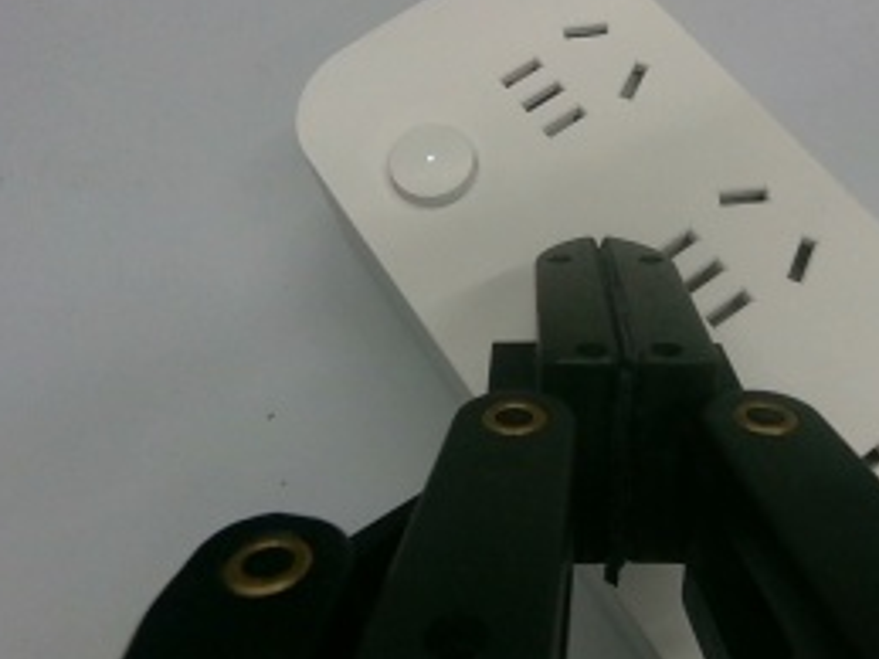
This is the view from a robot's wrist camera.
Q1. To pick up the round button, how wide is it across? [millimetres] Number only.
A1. 14

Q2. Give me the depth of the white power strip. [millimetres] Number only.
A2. 124

